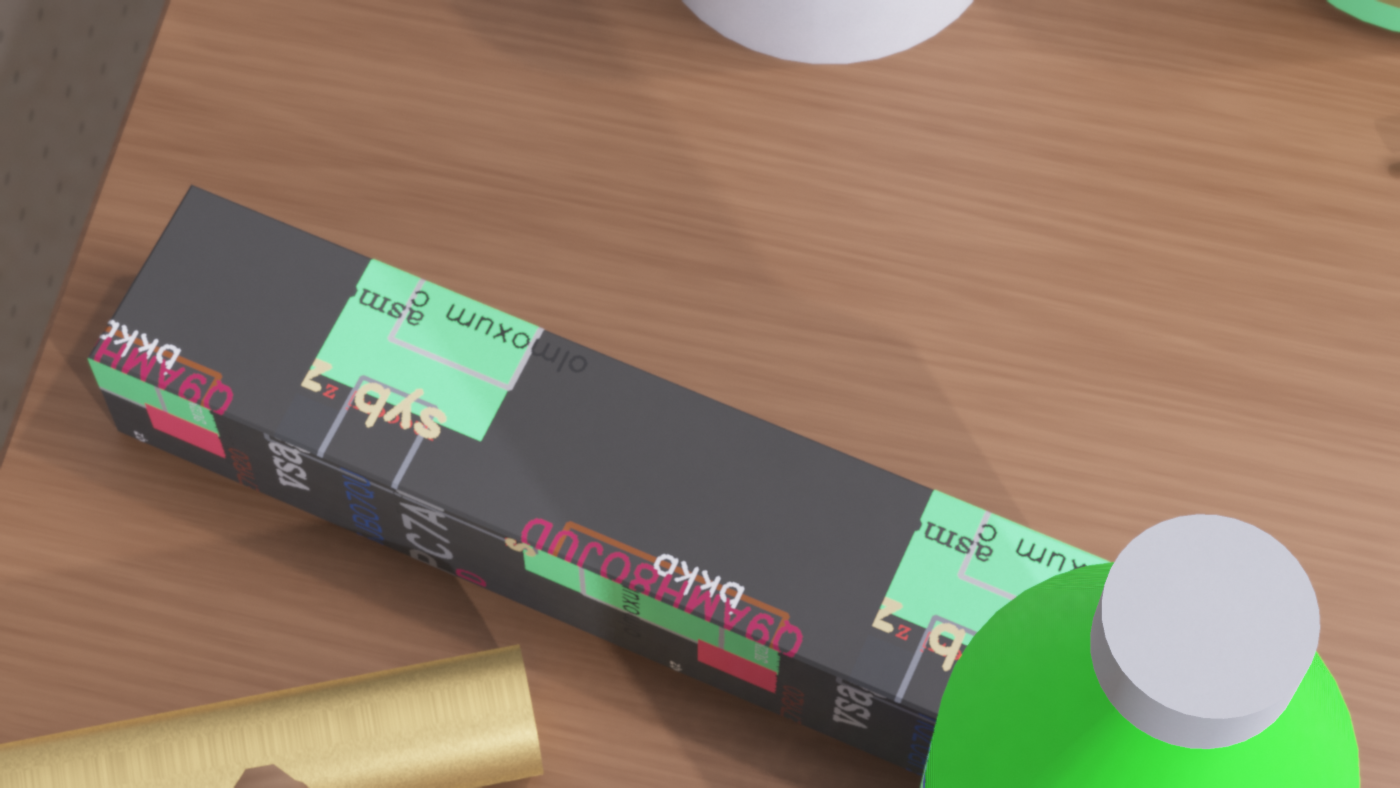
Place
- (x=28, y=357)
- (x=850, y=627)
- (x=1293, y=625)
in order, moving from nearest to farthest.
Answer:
(x=1293, y=625), (x=850, y=627), (x=28, y=357)

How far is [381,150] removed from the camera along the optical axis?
0.68 m

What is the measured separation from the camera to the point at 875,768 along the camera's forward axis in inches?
24.40

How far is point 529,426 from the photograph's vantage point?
61.0 cm

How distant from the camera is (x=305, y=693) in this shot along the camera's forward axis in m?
0.60

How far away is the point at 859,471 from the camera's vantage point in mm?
606

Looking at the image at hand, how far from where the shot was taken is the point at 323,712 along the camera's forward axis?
1.958ft

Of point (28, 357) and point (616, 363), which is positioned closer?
point (616, 363)

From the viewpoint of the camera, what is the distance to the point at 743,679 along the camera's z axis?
61.4cm

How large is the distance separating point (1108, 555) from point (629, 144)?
14.4cm

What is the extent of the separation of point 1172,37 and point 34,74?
0.41 meters

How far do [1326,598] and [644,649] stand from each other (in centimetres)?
14.5

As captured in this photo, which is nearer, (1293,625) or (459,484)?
(1293,625)

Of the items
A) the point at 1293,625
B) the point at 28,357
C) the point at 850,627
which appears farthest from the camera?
the point at 28,357

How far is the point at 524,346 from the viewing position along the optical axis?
618 mm

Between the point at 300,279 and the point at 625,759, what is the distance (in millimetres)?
120

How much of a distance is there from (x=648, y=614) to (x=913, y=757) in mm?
62

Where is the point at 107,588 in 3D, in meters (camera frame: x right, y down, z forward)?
(-0.125, 0.041, 0.636)

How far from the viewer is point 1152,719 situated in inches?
16.30

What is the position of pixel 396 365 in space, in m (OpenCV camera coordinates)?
(-0.062, -0.006, 0.616)

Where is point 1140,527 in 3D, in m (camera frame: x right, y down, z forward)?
(0.094, 0.029, 0.643)

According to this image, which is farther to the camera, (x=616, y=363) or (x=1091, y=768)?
(x=616, y=363)

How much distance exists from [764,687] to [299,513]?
0.358 ft
